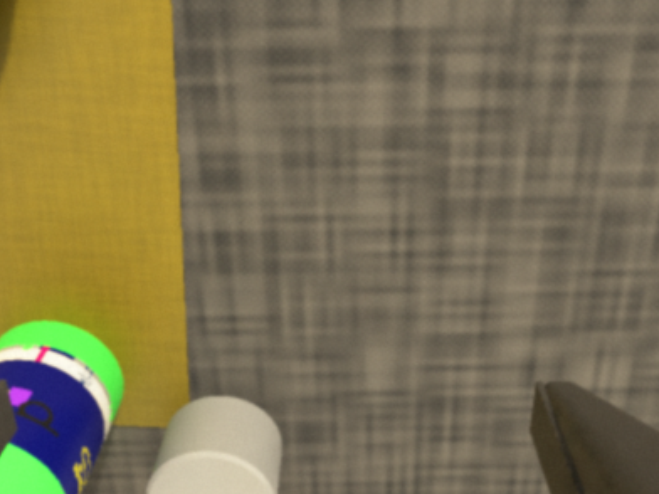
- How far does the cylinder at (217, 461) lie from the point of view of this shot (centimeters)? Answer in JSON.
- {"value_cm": 25}
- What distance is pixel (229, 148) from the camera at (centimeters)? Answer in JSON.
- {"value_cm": 24}
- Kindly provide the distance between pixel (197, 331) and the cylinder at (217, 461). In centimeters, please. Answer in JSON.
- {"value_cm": 4}
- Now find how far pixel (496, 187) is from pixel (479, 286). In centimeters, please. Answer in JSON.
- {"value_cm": 3}
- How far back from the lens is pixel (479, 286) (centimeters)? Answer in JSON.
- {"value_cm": 26}
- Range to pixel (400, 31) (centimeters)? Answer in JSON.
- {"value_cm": 23}
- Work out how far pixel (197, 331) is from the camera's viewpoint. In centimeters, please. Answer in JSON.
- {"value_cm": 27}
